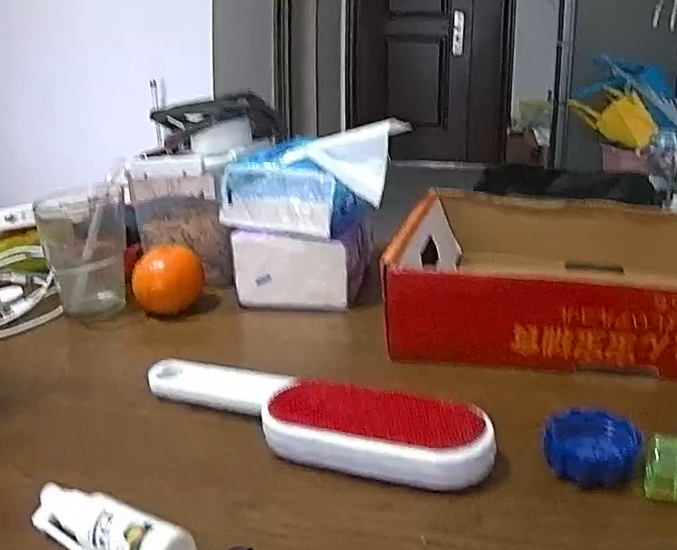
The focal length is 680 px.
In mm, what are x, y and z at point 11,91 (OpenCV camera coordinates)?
(-1596, -916, 2927)

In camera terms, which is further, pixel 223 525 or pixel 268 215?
pixel 268 215

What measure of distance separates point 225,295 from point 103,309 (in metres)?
0.114

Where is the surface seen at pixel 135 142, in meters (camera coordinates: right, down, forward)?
(-0.907, -0.599, 2.892)

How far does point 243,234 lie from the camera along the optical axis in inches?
22.03

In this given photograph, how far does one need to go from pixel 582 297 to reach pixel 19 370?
0.428 m

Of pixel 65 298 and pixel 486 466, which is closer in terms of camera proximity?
pixel 486 466

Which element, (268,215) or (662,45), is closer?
(268,215)

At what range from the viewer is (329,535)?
30.8cm

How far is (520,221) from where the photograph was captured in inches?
25.03

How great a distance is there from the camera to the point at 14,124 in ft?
9.772

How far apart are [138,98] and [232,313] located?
2.518m

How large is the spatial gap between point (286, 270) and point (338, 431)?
0.233 metres

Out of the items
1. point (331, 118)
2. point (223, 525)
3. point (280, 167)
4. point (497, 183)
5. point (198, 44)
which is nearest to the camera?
point (223, 525)

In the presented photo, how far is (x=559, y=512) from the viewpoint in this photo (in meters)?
0.308

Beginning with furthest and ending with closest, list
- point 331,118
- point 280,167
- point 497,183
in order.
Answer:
point 331,118, point 497,183, point 280,167

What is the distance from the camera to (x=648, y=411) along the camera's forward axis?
388 millimetres

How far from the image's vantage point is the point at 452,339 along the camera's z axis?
454 mm

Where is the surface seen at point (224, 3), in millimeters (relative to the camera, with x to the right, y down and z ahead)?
(-533, -1174, 2761)

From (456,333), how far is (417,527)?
6.69 inches

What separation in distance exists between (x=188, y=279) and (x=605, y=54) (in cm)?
275.8

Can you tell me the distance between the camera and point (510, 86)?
453.6 cm

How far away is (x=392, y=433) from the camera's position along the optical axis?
33.9 centimetres
